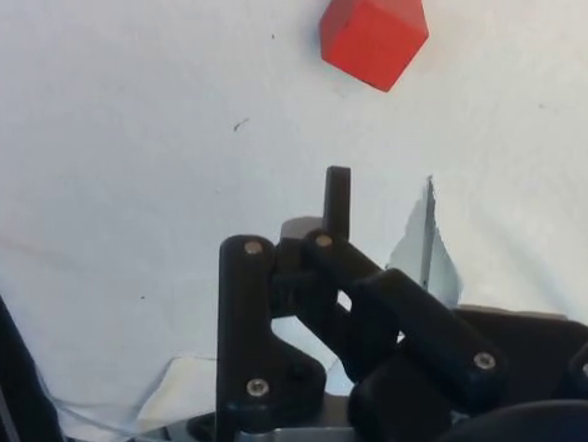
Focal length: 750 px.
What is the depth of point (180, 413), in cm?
80.3
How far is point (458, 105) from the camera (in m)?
0.561
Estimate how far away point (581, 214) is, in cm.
64.9
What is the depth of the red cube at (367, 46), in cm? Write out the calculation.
Actual size ≈ 6.4 cm
Edge pixels: (321, 46), (423, 46)
Apparent size = 423 − 321 = 102 px
Depth = focal length × actual size / apparent size = 750 × 6.4 / 102 = 47.1 cm
